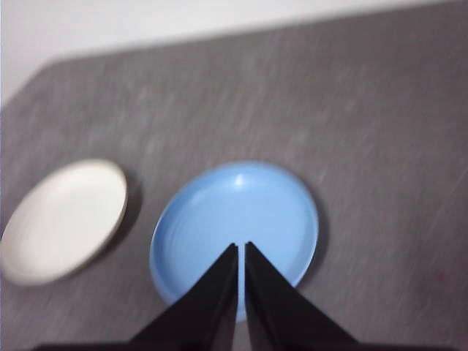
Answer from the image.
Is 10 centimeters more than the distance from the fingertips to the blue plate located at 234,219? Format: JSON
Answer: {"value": false}
